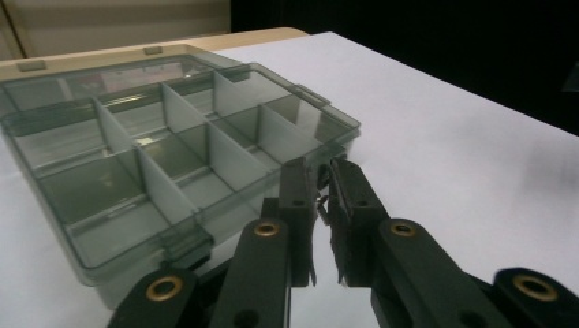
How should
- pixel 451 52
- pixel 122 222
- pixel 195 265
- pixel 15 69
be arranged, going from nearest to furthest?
pixel 195 265
pixel 122 222
pixel 15 69
pixel 451 52

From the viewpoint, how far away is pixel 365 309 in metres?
0.160

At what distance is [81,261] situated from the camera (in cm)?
11.4

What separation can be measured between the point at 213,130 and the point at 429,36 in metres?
0.803

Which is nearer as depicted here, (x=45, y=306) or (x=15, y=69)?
(x=45, y=306)

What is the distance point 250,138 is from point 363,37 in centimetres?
87.7

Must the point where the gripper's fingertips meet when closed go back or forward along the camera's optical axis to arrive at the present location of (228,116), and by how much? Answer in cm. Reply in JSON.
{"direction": "forward", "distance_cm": 9.4}

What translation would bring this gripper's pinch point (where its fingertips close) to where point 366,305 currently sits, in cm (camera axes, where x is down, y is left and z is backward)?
(7.2, -3.2, -5.0)

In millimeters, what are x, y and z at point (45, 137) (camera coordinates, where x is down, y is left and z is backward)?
(-17, 155, -187)

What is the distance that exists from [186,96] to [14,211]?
5.39 inches

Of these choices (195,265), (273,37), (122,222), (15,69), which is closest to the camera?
(195,265)

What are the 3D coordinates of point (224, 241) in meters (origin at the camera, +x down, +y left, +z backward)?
(0.046, 0.037, -0.173)

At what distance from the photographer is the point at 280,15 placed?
4.122 feet

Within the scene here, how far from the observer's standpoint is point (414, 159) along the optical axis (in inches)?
11.04

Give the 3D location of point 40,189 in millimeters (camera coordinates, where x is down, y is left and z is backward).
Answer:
(12, 113, -133)

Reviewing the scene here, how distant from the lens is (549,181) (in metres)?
0.292

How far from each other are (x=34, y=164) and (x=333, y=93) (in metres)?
0.288

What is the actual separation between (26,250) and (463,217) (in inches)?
11.18

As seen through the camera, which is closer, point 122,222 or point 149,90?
point 122,222

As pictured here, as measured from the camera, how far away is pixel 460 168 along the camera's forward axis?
0.281 m

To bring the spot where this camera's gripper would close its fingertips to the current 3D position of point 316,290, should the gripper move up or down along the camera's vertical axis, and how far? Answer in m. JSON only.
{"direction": "down", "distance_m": 0.064}

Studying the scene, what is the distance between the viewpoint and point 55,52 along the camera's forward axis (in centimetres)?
117.8

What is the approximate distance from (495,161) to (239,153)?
27.0 cm

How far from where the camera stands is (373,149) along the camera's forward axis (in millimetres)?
280

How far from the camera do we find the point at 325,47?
48.1 centimetres

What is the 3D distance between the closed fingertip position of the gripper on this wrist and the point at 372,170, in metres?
0.156

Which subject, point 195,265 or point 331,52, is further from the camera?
point 331,52
